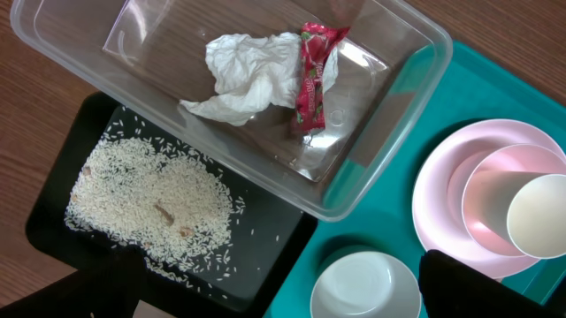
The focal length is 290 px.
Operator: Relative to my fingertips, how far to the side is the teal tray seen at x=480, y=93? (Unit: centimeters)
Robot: Right by 23 cm.
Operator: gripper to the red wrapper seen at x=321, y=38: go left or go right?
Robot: Right.
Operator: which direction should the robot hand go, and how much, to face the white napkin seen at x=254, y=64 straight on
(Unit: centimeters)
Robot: Left by 3 cm, up by 3 cm.
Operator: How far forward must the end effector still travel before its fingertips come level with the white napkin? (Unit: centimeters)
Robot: 23 cm.
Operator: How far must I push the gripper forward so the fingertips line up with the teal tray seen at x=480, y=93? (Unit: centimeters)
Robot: 26 cm.
